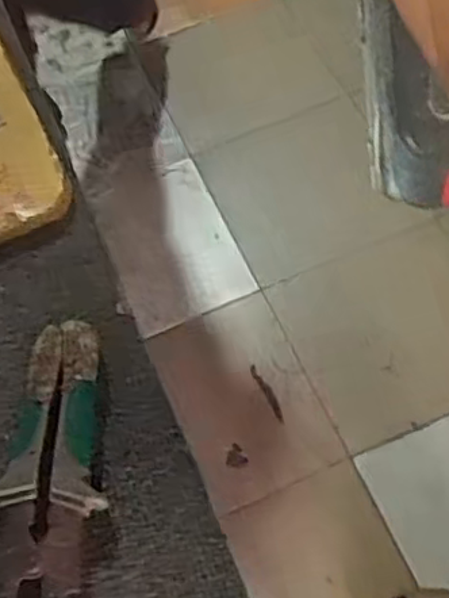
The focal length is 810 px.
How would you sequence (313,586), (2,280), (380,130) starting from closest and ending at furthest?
(380,130) < (2,280) < (313,586)

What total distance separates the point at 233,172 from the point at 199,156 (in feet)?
0.280

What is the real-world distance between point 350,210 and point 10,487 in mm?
1603

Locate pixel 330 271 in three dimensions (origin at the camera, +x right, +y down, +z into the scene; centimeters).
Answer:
(22.1, -5.7, 169.0)

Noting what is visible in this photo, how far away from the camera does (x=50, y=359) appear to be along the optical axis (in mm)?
443

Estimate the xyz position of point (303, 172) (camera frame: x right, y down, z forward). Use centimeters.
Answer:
(18.6, -29.5, 192.1)

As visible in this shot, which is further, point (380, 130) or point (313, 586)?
point (313, 586)

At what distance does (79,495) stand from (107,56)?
1731mm

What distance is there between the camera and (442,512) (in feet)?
4.579

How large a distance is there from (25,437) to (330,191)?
5.181 ft

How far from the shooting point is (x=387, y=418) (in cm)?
155.3

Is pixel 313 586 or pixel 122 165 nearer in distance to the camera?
pixel 313 586

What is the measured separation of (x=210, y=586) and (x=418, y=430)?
3.752 feet

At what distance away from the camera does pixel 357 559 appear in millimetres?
1399

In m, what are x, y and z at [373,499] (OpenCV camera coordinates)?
(0.270, 0.362, 1.439)

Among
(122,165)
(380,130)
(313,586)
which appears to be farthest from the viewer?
(122,165)

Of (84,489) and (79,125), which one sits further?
(79,125)

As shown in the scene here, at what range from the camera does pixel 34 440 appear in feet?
1.390

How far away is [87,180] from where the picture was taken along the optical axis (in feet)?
5.874

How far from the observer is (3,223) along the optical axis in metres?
0.505

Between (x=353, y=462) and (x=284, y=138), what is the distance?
2.653ft

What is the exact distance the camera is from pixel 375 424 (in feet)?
5.094

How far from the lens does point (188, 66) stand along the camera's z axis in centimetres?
190.1
